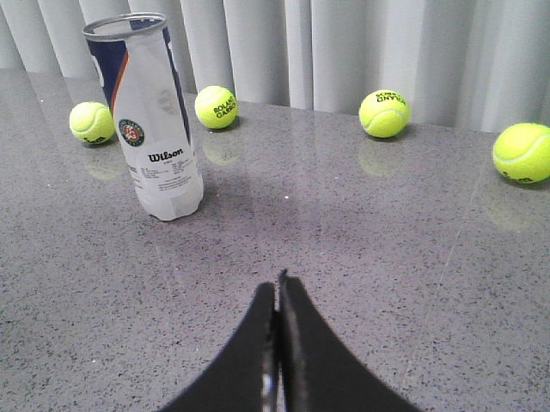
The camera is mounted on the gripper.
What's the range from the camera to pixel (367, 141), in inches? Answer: 24.4
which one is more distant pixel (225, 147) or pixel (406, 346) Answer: pixel (225, 147)
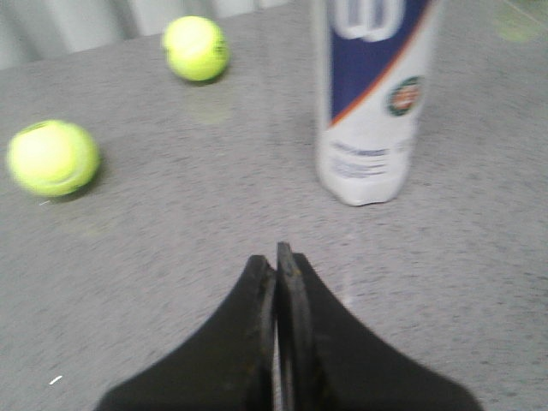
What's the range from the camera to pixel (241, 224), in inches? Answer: 14.2
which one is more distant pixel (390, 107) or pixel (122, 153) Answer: pixel (122, 153)
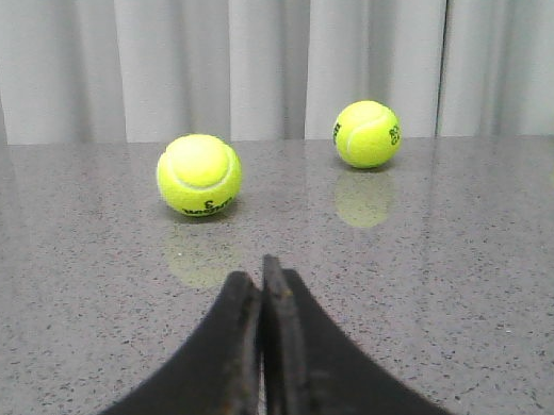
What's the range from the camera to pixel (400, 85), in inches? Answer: 25.9
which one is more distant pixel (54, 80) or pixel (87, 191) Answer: pixel (54, 80)
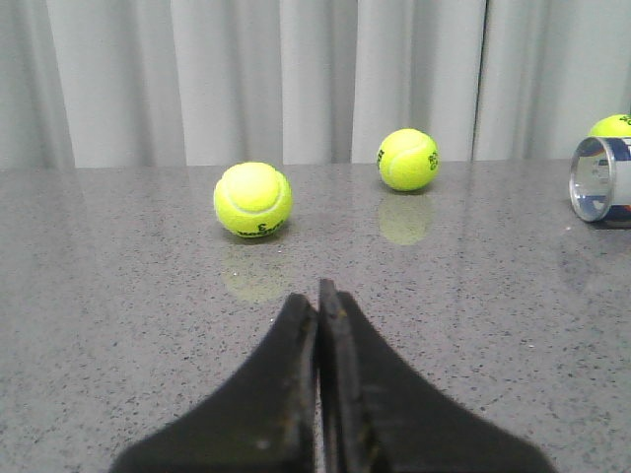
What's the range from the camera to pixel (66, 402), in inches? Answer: 10.3
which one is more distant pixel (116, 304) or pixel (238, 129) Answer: pixel (238, 129)
